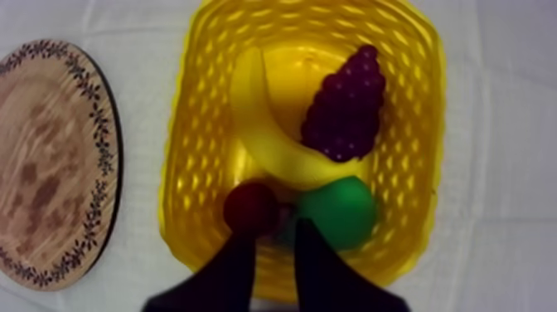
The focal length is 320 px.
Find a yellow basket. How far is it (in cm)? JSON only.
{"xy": [191, 166], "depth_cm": 23.3}
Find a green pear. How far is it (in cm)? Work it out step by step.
Position in the image: (340, 215)
Endpoints: (297, 209), (376, 216)
Size in the image = sqrt((376 - 297)^2 + (216 - 209)^2) = 79 px
True size: about 6.4 cm
Depth = focal length * true size / size in the image = 320 * 6.4 / 79 = 25.9 cm
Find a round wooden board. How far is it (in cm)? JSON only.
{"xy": [50, 166], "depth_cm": 30.2}
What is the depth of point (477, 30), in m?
0.31
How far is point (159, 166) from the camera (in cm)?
30.4
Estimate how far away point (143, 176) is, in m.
0.30
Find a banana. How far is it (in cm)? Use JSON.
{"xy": [255, 116], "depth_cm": 28.1}
